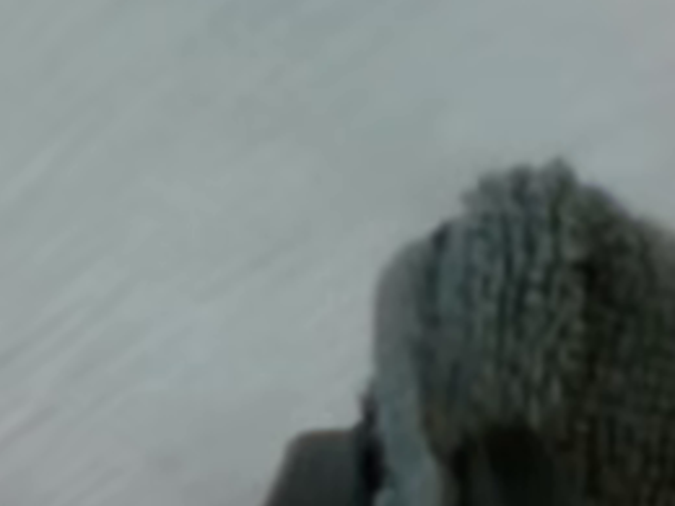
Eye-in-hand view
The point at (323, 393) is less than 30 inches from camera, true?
Yes.
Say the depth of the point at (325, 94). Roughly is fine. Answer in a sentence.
The range from the camera to the point at (325, 94) is 15 inches.
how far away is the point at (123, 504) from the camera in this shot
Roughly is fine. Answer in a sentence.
The point at (123, 504) appears at a camera distance of 14 inches.
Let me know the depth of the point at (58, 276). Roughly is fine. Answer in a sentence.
The point at (58, 276) appears at a camera distance of 15 inches.
